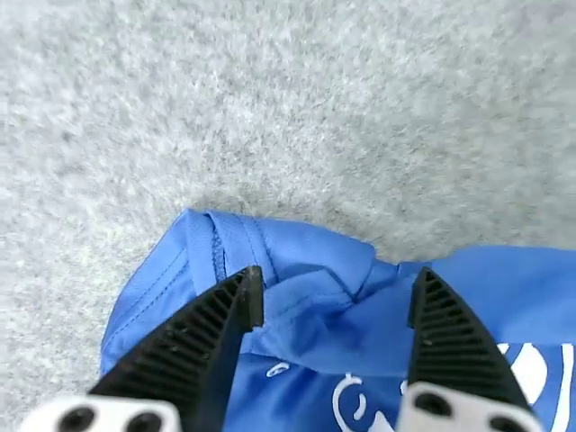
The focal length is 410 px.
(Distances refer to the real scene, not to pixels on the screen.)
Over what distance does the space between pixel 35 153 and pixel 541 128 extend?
0.23 meters

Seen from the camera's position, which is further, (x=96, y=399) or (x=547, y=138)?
(x=547, y=138)

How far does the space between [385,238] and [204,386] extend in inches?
5.52

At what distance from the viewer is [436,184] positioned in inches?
7.74

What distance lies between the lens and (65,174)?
186 millimetres

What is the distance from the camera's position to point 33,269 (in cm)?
19.8

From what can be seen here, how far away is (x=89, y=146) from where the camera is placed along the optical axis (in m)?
0.18

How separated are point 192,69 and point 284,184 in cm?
6.6

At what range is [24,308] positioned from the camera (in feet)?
0.67

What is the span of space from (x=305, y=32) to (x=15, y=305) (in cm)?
18.9

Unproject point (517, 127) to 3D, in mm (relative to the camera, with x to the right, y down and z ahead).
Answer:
(112, -39, 190)

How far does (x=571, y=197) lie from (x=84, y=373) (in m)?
0.26

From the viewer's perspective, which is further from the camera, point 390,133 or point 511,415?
point 390,133

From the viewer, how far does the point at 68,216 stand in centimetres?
19.1

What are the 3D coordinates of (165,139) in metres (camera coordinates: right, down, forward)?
(-0.050, -0.033, 0.185)

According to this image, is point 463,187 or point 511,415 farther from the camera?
point 463,187

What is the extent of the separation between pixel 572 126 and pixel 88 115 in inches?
8.72

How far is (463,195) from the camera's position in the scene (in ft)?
0.65

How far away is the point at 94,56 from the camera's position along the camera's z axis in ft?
0.57

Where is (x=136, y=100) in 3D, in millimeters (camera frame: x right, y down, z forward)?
(-61, -49, 179)

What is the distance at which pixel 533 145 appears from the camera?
0.635ft
